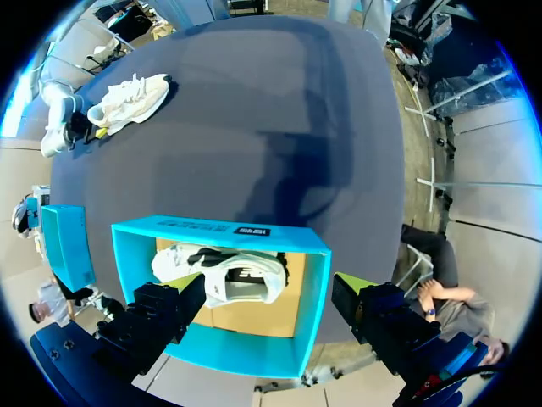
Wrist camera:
i need the depth for the table located at (229, 127)
Roughly is fine.
14 inches
More than 8.2 inches between the camera and the point at (247, 332)?
yes
ok so the point at (356, 196) and the point at (174, 271), which one is further away from the camera in this shot
the point at (356, 196)
In this picture, how far from the camera is the point at (168, 181)? Roughly is fine.
14 inches
what is distance of the point at (269, 118) to the camera
Roughly is fine.
14 inches
Tell me how far into the scene the point at (237, 346) sits, measured from the camera. Roughly is fine.
13 inches
